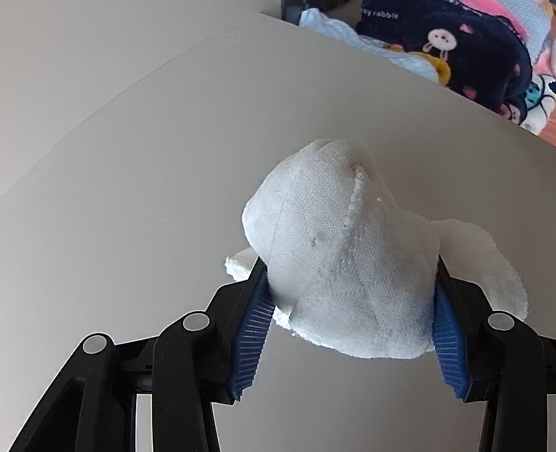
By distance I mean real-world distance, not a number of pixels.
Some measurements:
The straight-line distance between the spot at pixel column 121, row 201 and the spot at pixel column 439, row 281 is 24 centimetres.
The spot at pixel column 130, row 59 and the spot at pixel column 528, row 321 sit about 42 centimetres from each other.
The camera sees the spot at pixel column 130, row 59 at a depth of 32 centimetres.
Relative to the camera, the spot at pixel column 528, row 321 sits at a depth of 19 centimetres.
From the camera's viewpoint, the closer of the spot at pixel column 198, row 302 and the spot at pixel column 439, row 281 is the spot at pixel column 439, row 281.
